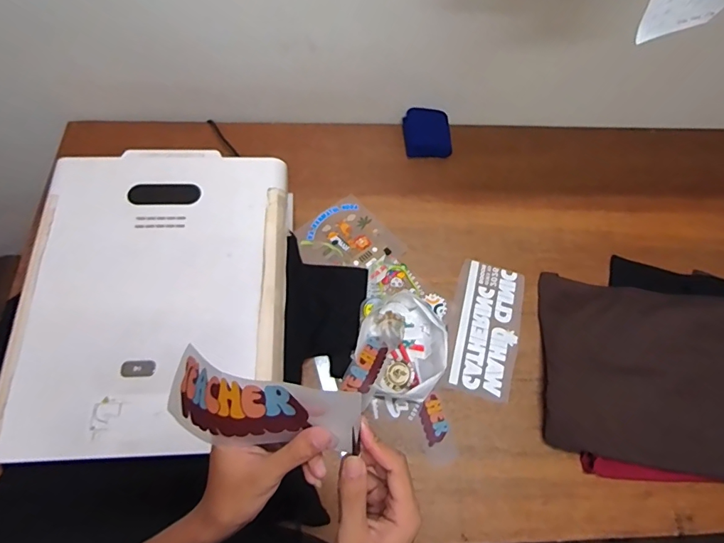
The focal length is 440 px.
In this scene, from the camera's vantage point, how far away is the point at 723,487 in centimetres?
77.1

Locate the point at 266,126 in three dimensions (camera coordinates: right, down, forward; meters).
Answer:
(-0.233, -0.353, 1.068)

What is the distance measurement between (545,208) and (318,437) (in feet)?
2.84

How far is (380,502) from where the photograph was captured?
361mm

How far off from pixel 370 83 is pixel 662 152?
76.0 cm

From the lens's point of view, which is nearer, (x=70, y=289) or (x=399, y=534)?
(x=399, y=534)

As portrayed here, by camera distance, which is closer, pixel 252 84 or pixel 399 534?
pixel 399 534

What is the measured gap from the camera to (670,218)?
1052 millimetres

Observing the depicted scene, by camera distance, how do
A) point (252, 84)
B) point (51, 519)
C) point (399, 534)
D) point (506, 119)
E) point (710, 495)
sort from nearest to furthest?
point (399, 534), point (51, 519), point (710, 495), point (252, 84), point (506, 119)

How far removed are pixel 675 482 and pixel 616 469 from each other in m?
0.12

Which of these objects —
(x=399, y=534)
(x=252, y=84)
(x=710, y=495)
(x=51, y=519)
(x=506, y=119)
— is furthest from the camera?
(x=506, y=119)

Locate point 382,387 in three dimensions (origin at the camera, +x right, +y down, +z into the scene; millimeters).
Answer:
(39, 216, 812)

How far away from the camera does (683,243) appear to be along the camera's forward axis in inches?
40.32

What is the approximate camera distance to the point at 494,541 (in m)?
0.73

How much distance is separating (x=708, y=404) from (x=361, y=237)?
0.71 metres

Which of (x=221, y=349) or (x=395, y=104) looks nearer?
(x=221, y=349)

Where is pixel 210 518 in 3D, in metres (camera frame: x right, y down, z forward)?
(-0.120, 0.195, 0.345)

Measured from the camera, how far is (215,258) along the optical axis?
720 mm

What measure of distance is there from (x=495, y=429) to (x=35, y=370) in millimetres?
756

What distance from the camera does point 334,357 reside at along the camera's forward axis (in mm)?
828

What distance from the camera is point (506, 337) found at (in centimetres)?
88.4

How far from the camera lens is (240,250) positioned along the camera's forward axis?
2.390 feet

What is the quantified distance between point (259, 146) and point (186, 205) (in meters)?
0.35
